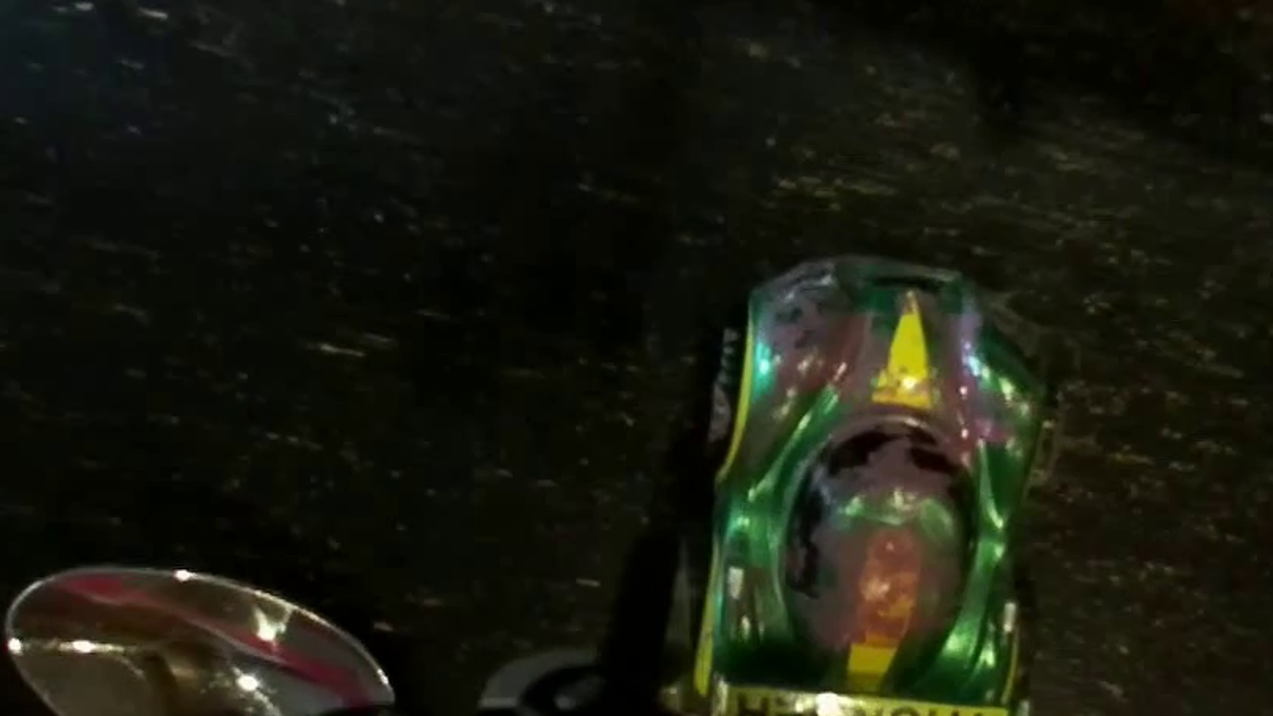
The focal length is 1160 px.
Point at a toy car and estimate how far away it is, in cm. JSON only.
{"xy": [851, 589], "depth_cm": 18.1}
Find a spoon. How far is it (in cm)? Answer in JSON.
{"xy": [185, 667], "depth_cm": 20.6}
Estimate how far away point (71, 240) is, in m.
0.208
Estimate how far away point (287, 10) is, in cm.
20.2
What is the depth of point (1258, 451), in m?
0.227
